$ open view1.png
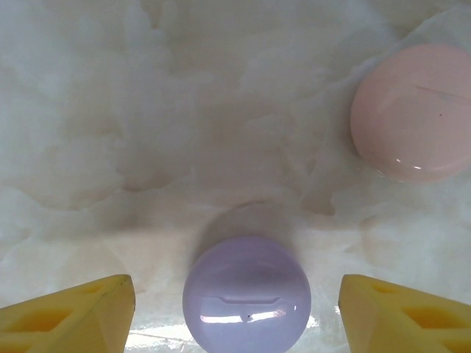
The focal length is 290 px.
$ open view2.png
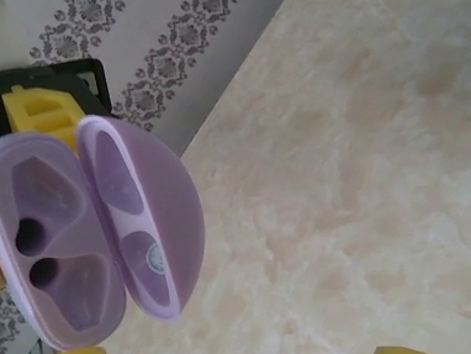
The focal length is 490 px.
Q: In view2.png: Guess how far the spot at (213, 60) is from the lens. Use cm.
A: 76.6
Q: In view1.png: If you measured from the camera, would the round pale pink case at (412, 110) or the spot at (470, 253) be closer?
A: round pale pink case at (412, 110)
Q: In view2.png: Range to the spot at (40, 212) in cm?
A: 10.2
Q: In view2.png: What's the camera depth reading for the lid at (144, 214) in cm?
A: 9.9
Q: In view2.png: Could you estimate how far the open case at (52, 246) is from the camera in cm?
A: 10.0
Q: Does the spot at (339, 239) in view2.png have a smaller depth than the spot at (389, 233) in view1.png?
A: no
